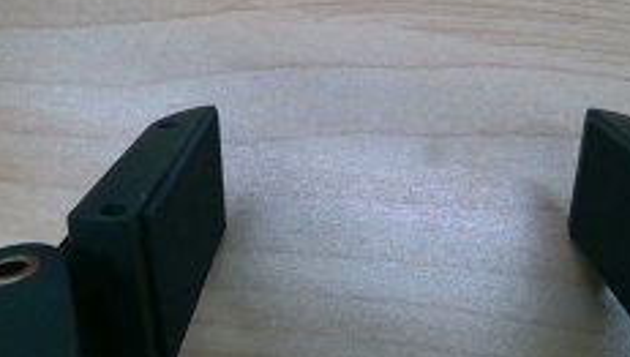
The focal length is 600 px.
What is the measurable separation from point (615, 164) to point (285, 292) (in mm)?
56

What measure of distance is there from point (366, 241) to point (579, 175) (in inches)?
1.47

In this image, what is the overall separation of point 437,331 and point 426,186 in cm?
2.6

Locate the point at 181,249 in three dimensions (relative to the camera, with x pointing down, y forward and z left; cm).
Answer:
(0.9, 7.6, 1.7)

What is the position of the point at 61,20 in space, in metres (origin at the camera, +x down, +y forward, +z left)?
(-0.034, 0.129, 0.055)

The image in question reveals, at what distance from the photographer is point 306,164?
11.2cm

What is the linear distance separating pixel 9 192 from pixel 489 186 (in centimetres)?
8.8

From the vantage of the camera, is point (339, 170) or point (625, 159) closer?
point (625, 159)

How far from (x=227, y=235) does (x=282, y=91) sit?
31 mm

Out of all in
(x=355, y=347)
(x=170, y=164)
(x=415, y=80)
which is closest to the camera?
(x=170, y=164)

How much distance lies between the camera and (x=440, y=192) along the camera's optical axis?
0.357 ft

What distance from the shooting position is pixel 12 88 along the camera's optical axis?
0.402ft

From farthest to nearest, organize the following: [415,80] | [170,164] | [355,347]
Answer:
[415,80] → [355,347] → [170,164]

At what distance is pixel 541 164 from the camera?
0.110m

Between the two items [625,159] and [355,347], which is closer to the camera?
[625,159]

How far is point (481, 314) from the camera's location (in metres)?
0.099

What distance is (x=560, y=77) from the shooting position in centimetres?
11.8

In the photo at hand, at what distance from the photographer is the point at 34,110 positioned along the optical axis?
120mm

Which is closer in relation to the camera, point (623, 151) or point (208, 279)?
point (623, 151)

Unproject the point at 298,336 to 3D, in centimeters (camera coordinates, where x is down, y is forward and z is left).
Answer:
(2.6, 10.0, 0.2)

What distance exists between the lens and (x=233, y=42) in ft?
0.410

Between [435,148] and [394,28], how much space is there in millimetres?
30

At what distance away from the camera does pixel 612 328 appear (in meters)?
0.097
